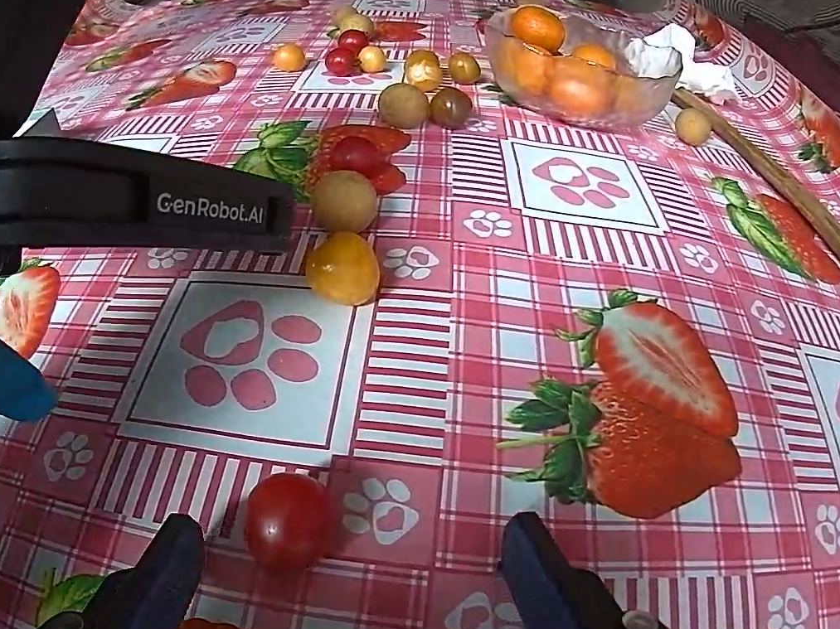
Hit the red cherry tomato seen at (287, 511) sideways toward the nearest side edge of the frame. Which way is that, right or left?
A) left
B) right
A
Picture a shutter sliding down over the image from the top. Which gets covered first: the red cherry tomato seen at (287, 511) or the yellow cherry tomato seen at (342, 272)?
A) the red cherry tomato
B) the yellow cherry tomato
B
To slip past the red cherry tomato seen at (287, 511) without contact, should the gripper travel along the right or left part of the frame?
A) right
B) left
A
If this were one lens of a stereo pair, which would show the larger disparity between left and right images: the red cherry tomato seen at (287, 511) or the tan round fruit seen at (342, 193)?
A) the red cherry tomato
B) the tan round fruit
A
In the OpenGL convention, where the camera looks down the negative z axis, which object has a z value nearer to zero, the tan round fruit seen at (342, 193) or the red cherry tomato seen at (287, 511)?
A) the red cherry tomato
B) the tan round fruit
A
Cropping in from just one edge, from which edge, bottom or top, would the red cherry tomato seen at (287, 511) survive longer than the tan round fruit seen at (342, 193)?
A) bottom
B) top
B
